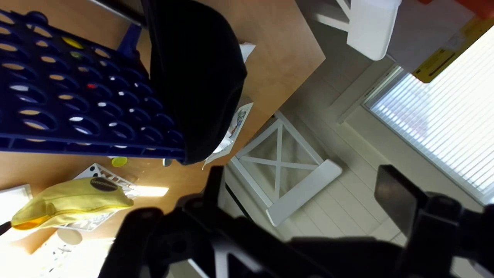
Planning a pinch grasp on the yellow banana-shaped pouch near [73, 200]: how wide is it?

8.5 centimetres

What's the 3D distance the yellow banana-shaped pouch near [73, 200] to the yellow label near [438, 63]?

146.5 centimetres

